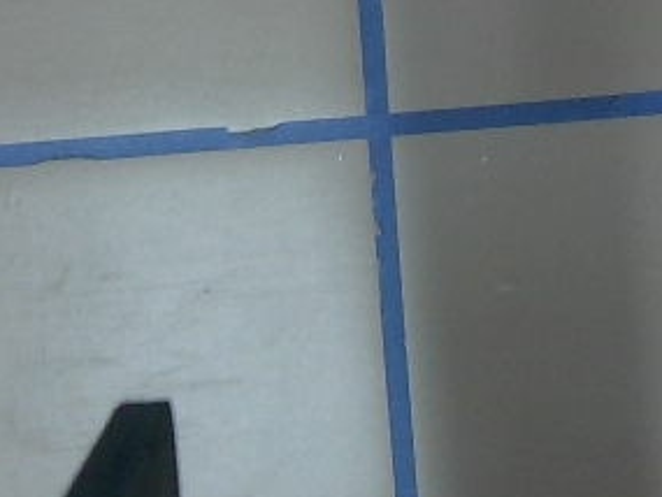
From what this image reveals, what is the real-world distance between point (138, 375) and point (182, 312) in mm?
33

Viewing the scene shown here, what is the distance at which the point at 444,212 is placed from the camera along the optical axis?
17.71 inches

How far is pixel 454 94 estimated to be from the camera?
442 millimetres

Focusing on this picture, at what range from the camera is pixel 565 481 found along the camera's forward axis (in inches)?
18.34

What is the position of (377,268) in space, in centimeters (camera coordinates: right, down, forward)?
(2.0, 0.8, 45.6)

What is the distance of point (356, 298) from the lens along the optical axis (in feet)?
1.505

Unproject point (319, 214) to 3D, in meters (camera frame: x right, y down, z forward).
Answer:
(-0.005, -0.014, 0.454)

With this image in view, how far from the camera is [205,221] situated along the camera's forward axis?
0.457 m

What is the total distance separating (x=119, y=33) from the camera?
447 mm

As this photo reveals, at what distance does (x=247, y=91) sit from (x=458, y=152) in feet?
0.300

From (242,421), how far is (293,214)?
92mm

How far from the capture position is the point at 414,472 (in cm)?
46.9

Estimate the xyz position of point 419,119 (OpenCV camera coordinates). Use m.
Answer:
(0.037, -0.054, 0.444)

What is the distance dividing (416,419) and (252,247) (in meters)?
0.102

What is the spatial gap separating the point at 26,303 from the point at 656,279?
266 millimetres

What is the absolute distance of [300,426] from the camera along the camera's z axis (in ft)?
1.539

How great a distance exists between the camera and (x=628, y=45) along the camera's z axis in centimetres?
43.4

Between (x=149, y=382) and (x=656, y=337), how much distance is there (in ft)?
0.708
